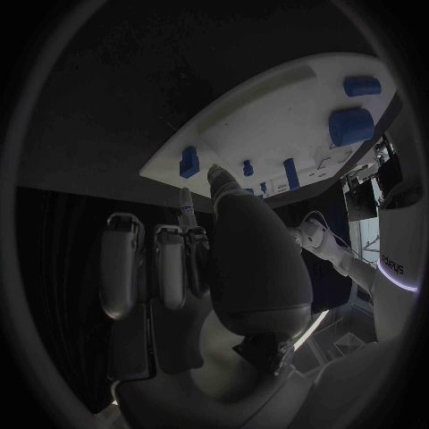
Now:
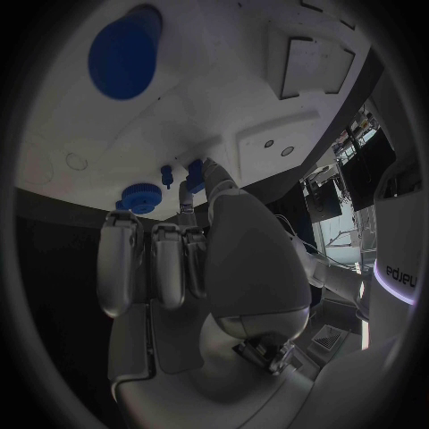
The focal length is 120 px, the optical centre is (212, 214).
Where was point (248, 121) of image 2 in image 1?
[303, 168]
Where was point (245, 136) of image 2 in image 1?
[301, 173]
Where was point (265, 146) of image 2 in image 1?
[310, 175]
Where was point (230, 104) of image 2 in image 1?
[298, 165]
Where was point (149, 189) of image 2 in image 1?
[252, 192]
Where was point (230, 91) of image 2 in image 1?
[300, 162]
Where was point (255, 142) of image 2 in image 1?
[305, 175]
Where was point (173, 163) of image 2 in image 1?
[268, 181]
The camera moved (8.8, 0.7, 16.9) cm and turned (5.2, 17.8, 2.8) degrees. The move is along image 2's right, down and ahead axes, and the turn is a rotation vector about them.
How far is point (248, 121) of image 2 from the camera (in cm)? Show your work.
Match in image 1: (303, 168)
Lens distortion: too large to triangulate
Depth by eye ≈ 10.4 cm
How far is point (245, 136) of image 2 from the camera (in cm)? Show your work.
Match in image 1: (301, 173)
Lens distortion: too large to triangulate
Depth by eye ≈ 11.7 cm
